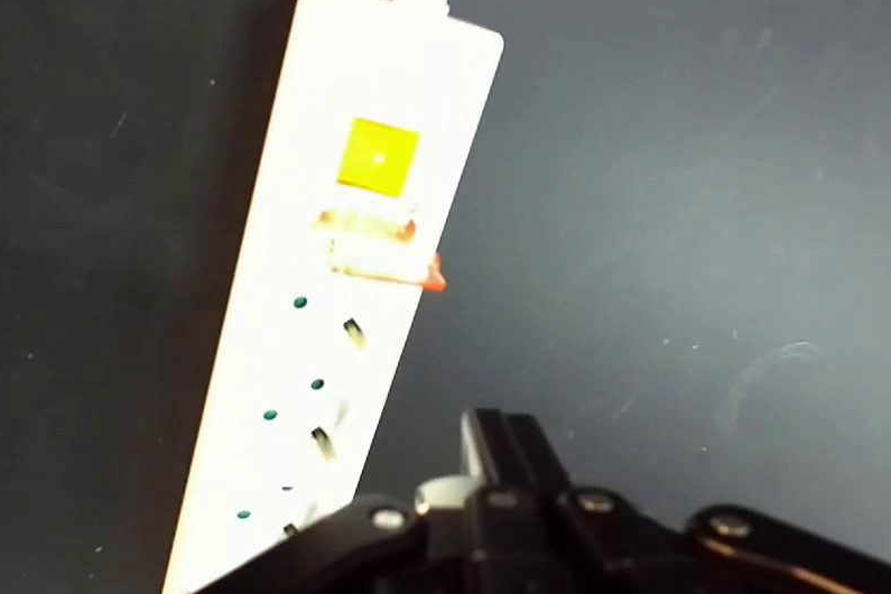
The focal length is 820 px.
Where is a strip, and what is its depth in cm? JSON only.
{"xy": [262, 339], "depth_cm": 24.9}
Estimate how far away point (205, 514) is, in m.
0.286
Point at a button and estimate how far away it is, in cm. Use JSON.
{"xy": [378, 157], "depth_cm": 22.2}
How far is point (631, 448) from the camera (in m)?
0.371
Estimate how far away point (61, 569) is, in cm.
31.0
